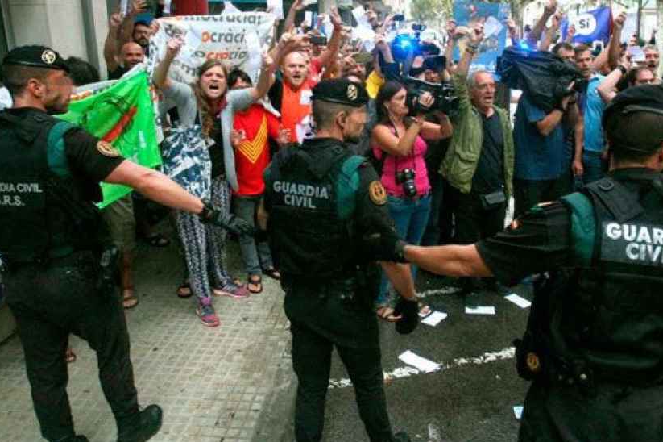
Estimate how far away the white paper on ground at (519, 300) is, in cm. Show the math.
Endpoints: (506, 295), (529, 306)
True size: about 25.3 cm
Apparent size = sqrt((529 - 506)^2 + (306 - 295)^2) = 25 px
Focal length: about 580 px
Depth = focal length * true size / apparent size = 580 * 25.3 / 25 = 587.0 cm
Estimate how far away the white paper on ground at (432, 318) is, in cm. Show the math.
Endpoints: (420, 322), (447, 314)
True size: about 25.9 cm
Apparent size = sqrt((447 - 420)^2 + (322 - 314)^2) = 28 px
Depth = focal length * true size / apparent size = 580 * 25.9 / 28 = 536.5 cm
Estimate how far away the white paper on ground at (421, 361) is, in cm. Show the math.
Endpoints: (400, 354), (436, 370)
True size: about 31.8 cm
Apparent size = sqrt((436 - 400)^2 + (370 - 354)^2) = 39 px
Depth = focal length * true size / apparent size = 580 * 31.8 / 39 = 472.9 cm
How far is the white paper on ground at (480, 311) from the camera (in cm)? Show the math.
Endpoints: (464, 310), (495, 310)
True size: about 29.9 cm
Apparent size = 495 - 464 = 31 px
Depth = focal length * true size / apparent size = 580 * 29.9 / 31 = 559.4 cm
